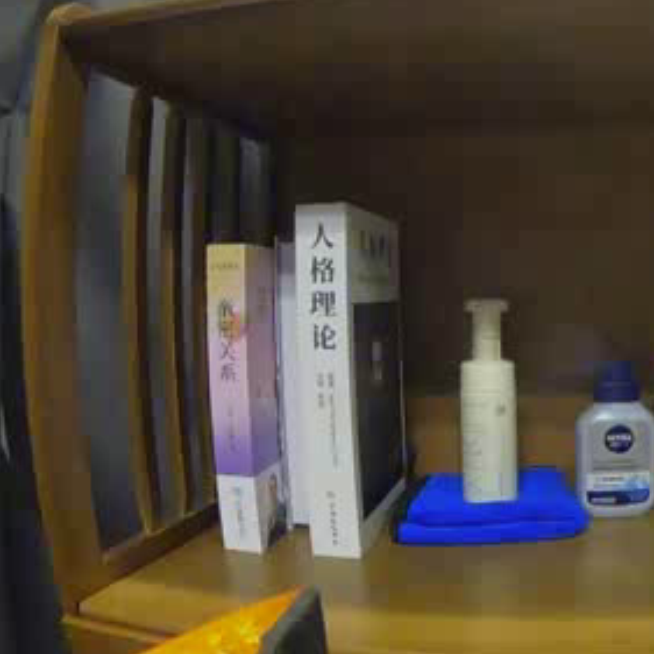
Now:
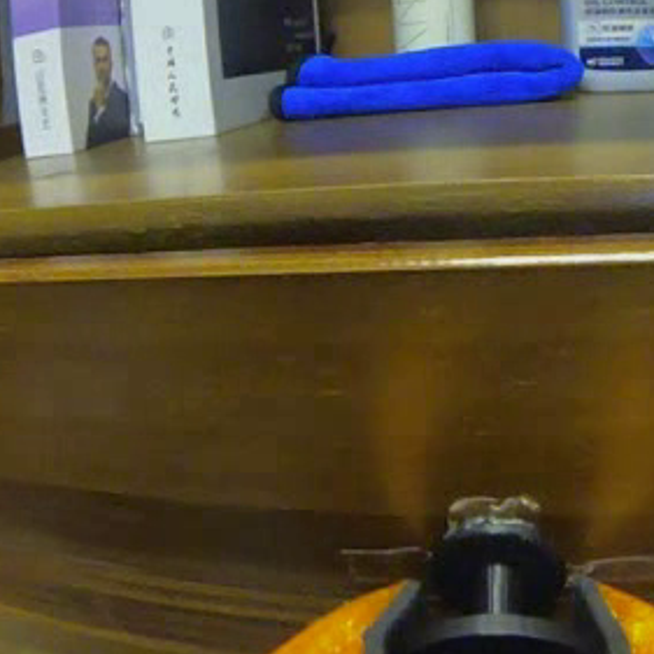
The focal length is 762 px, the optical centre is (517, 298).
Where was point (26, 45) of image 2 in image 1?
[227, 482]
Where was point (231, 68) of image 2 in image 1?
[366, 511]
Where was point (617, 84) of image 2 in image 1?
[613, 514]
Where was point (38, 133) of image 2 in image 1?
[236, 538]
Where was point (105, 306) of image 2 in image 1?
out of view
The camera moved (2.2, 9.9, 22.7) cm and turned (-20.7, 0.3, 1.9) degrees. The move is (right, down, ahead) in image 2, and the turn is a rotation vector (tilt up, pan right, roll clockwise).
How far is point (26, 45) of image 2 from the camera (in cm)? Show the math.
Match in image 1: (227, 482)
Lens distortion: too large to triangulate
Depth ~ 27.0 cm
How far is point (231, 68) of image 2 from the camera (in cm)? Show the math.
Match in image 1: (366, 511)
Lens distortion: too large to triangulate
Depth ~ 30.9 cm
